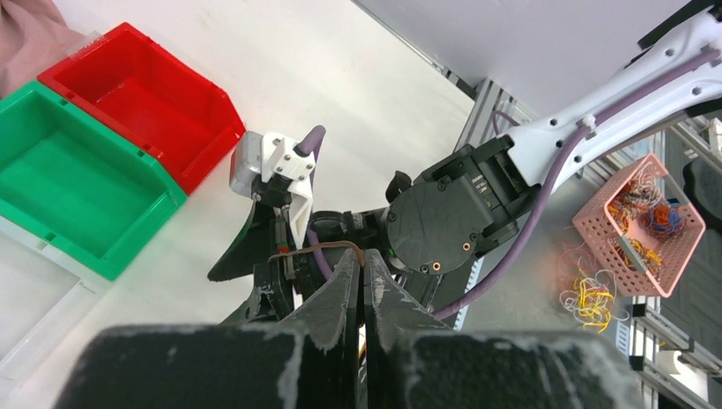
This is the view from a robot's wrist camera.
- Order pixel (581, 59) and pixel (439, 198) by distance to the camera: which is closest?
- Pixel (439, 198)
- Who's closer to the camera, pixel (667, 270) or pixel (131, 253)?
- Pixel (131, 253)
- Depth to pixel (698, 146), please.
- About 111.9 cm
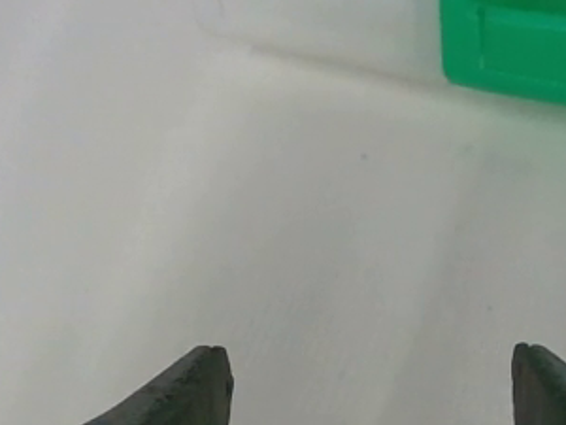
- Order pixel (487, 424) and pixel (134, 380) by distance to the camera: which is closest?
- Pixel (487, 424)
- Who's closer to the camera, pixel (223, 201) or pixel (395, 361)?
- Pixel (395, 361)
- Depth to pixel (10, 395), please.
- About 38.3 cm
